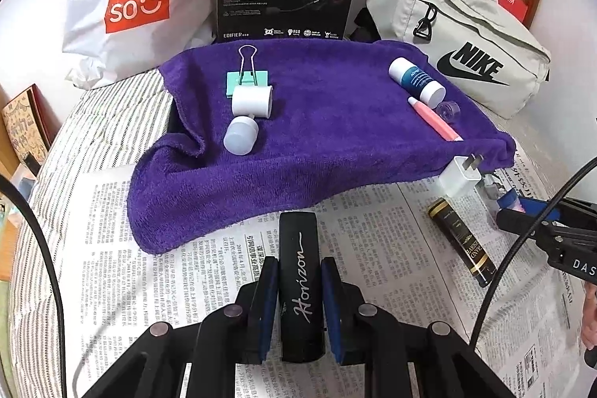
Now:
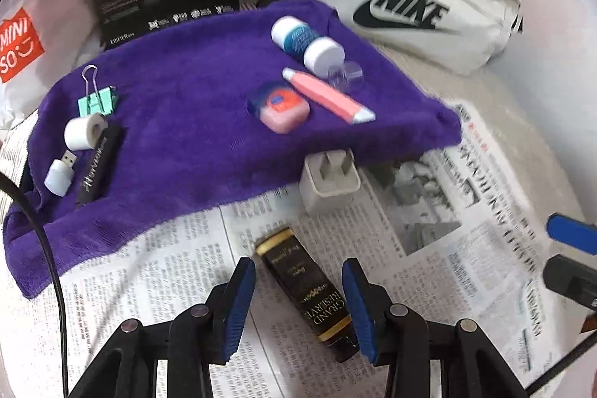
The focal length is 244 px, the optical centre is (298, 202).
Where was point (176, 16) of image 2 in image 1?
[290, 30]
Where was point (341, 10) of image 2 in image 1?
[430, 57]
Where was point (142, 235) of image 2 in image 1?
[335, 195]
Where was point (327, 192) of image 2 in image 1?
[470, 178]
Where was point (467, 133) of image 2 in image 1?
[516, 160]
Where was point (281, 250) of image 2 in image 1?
[446, 212]
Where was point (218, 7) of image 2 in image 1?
[327, 33]
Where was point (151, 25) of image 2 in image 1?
[266, 32]
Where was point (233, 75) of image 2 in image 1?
[369, 92]
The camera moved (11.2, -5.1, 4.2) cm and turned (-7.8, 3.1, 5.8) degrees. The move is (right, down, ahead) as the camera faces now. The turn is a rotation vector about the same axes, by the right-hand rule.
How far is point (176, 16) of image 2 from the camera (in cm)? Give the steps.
Match in image 1: (290, 30)
Lens distortion: too large to triangulate
Estimated depth ≈ 23.5 cm
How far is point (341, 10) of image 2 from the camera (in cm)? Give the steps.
Match in image 1: (430, 57)
Lens distortion: too large to triangulate
Estimated depth ≈ 22.5 cm
